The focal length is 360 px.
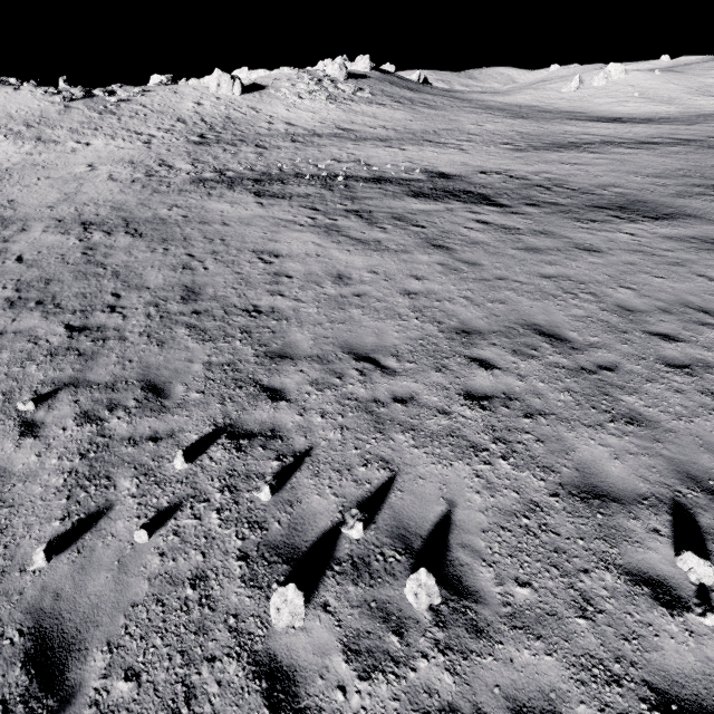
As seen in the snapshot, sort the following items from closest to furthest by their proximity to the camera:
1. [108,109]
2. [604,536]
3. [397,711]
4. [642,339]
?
1. [397,711]
2. [604,536]
3. [642,339]
4. [108,109]

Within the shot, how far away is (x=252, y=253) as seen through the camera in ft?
39.8

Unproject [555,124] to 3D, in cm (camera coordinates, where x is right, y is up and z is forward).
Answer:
(2111, 2480, 3806)

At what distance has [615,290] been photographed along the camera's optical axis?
9.38 meters

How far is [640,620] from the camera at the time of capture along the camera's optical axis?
12.1 feet

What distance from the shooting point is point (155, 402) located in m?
6.50

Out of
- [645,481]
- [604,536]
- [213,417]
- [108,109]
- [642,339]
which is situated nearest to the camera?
[604,536]

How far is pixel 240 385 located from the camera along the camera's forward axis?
682cm

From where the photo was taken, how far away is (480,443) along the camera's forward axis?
556 centimetres

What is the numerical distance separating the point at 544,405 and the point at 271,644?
5.27 metres

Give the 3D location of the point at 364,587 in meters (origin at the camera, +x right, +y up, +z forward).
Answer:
(0.08, -2.59, 4.02)

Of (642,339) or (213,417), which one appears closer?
(213,417)

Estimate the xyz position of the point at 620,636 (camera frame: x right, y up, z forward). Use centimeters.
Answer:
(266, -281, 359)

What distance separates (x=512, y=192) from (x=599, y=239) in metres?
6.74

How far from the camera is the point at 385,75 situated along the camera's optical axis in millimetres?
69438

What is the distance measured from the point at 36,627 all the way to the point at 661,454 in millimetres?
8208

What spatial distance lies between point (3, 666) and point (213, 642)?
2.05 m

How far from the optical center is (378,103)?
47156 millimetres

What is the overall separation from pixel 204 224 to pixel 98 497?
12461 millimetres

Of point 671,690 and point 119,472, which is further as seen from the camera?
point 119,472

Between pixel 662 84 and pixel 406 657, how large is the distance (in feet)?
299

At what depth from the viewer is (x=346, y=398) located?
6.45 meters

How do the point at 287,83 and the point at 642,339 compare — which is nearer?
the point at 642,339
